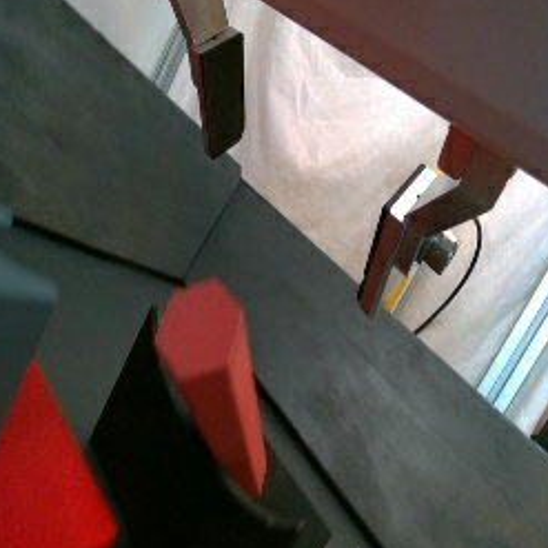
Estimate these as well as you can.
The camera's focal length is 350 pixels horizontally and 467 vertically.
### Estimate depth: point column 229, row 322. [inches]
5.0

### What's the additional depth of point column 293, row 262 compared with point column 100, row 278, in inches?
6.6

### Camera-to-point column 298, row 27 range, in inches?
30.4

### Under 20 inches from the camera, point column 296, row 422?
yes

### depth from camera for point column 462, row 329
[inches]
20.6

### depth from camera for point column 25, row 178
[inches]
12.9

